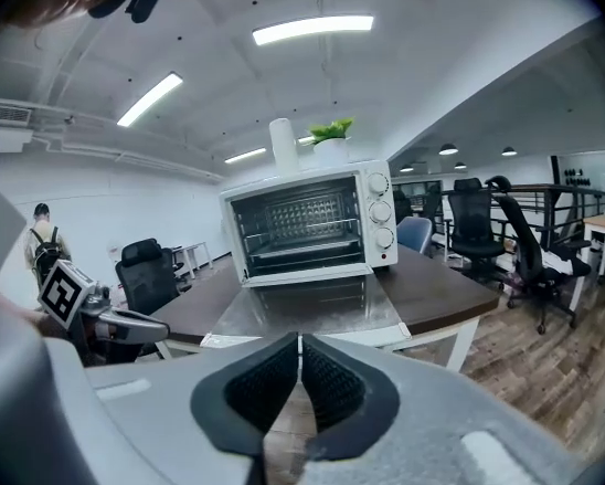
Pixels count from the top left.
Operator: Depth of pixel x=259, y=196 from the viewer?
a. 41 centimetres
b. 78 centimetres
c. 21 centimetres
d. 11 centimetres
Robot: a.
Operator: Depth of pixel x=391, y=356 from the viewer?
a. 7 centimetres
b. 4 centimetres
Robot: a.
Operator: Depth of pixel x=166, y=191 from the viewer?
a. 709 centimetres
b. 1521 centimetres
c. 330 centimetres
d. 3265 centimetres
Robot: c.
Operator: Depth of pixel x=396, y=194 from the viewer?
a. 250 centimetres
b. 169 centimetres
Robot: a.
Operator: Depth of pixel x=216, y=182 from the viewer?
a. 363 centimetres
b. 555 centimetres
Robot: b.
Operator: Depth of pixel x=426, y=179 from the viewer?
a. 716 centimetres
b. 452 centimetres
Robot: b.
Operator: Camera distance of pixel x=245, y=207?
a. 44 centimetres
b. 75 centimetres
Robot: a.
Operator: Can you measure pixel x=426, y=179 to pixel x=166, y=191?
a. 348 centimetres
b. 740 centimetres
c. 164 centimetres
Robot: b.
